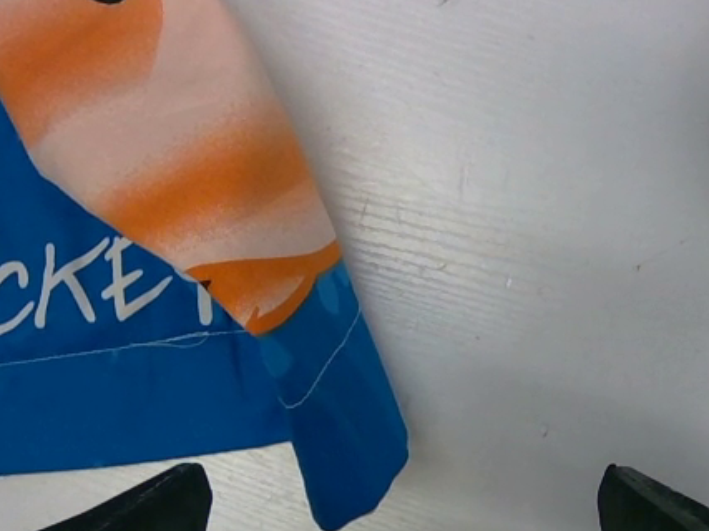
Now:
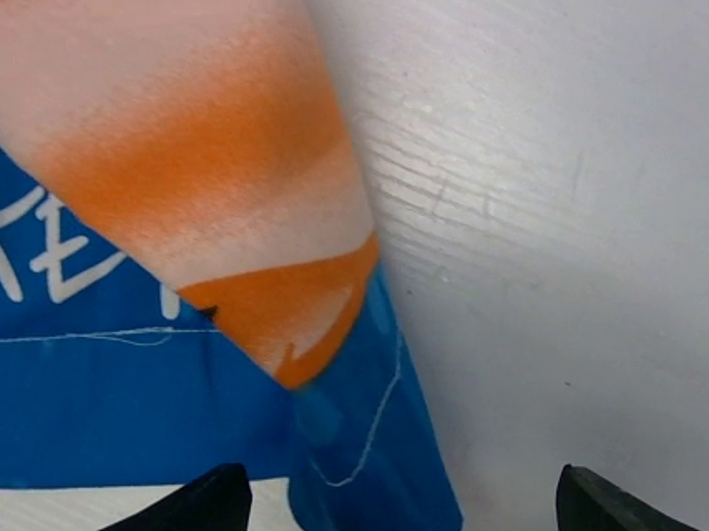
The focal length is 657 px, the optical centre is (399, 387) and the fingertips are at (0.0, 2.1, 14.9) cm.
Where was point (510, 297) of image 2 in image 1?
[426, 279]
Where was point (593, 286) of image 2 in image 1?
[484, 262]
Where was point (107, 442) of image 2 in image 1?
[163, 425]
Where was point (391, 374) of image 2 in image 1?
[338, 342]
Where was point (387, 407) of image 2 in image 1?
[333, 361]
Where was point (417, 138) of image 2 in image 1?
[342, 172]
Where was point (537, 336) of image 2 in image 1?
[449, 305]
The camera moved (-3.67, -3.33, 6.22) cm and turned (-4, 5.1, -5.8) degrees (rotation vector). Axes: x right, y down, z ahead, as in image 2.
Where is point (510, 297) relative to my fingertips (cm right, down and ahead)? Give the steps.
Same point in image 1: (426, 279)
Lens distortion: small
With the camera's turn undone = (426, 279) rotated by (4, -5.1, 5.8) degrees = (381, 232)
Shift in x = 381 - 510 = -129 px
Pixels from centre = 381 - 399 = -18 px
Depth = (focal length * move right - pixels from centre * move ahead) / shift = (657 * (-3.67) - (-18) * 6.22) / (-129) = (-2411.19 - (-111.96)) / (-129) = -2299.23 / (-129) = 17.8 cm
Right of the camera = (x - centre x) * depth / focal length = (510 - 399) * 17.8 / 657 = 3.0 cm
Down from the camera = (y - centre y) * depth / focal length = (297 - 387) * 17.8 / 657 = -2.4 cm
Offset = (right, down, depth) - fingertips = (3.0, -2.4, 17.8) - (0.0, 2.1, 14.9) = (3.0, -4.5, 2.9) cm
If I closed now, would that point be between the fingertips? no
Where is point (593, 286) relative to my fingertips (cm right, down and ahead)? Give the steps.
Same point in image 1: (484, 262)
Lens distortion: small
With the camera's turn undone = (484, 262) rotated by (4, -5.1, 5.8) degrees = (441, 221)
Shift in x = 441 - 593 = -152 px
Pixels from centre = 441 - 399 = 42 px
Depth = (focal length * move right - pixels from centre * move ahead) / shift = (657 * (-3.67) - 42 * 6.22) / (-152) = (-2411.19 - 261.24) / (-152) = -2672.43 / (-152) = 17.6 cm
Right of the camera = (x - centre x) * depth / focal length = (593 - 399) * 17.6 / 657 = 5.2 cm
Down from the camera = (y - centre y) * depth / focal length = (286 - 387) * 17.6 / 657 = -2.7 cm
Offset = (right, down, depth) - fingertips = (5.2, -2.7, 17.6) - (0.0, 2.1, 14.9) = (5.2, -4.8, 2.7) cm
If I closed now, would that point be between the fingertips? no
